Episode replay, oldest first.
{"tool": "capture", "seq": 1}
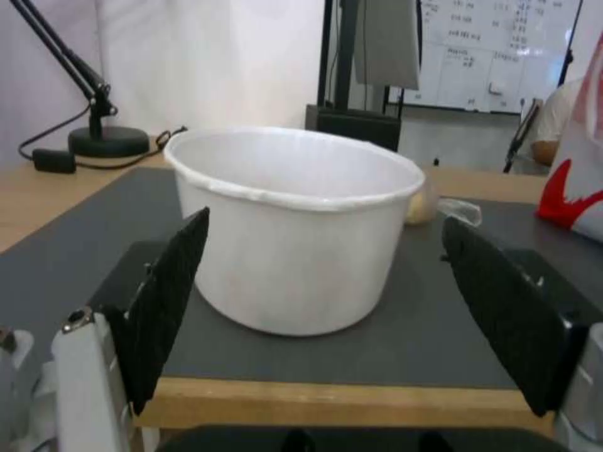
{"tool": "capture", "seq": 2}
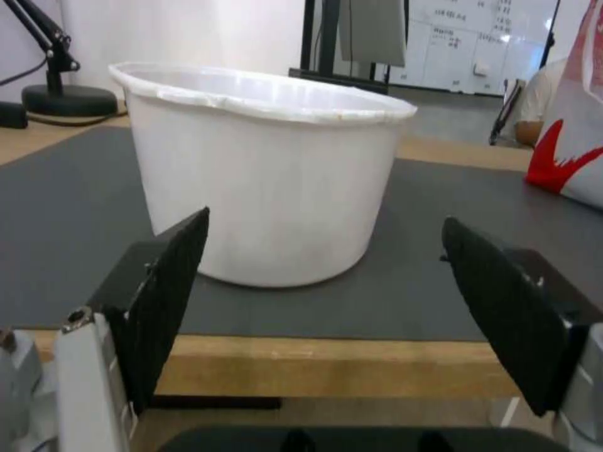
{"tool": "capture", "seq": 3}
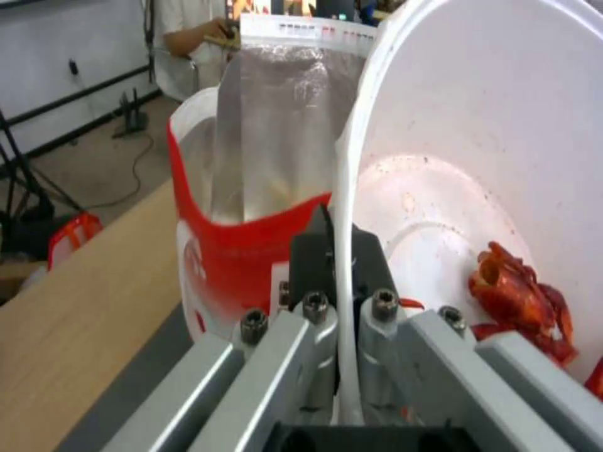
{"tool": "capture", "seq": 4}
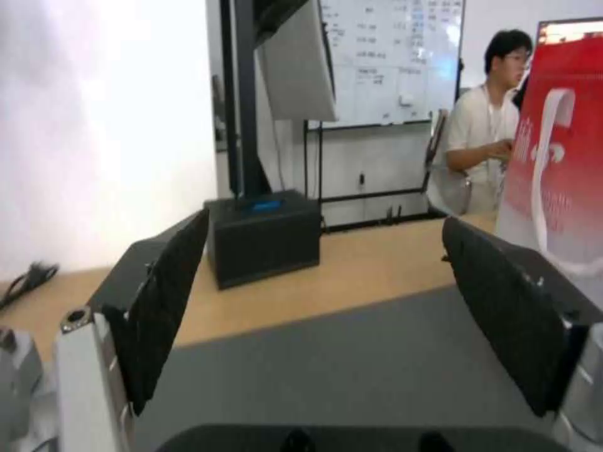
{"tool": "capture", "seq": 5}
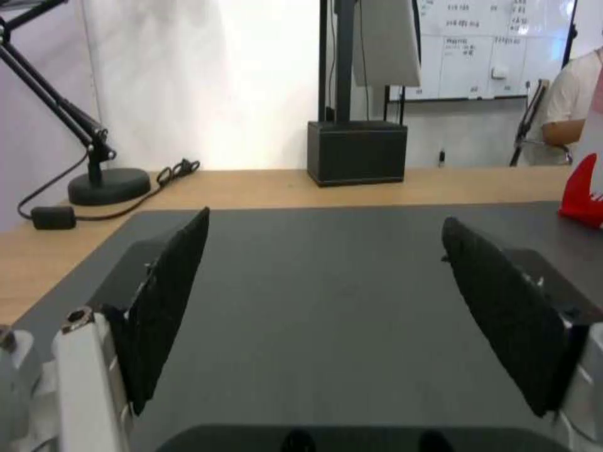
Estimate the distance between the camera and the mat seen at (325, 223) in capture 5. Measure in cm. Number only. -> 48.3
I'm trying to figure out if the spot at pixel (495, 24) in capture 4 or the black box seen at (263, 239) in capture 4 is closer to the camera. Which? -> black box seen at (263, 239) in capture 4
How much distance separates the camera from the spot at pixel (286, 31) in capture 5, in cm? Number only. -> 72.0
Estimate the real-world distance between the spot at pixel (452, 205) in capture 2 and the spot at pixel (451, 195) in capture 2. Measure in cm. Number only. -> 3.8
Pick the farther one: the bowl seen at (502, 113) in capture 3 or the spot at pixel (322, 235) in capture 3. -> bowl seen at (502, 113) in capture 3
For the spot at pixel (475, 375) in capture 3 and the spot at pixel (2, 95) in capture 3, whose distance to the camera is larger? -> spot at pixel (2, 95) in capture 3
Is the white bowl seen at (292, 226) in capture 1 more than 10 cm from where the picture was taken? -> yes
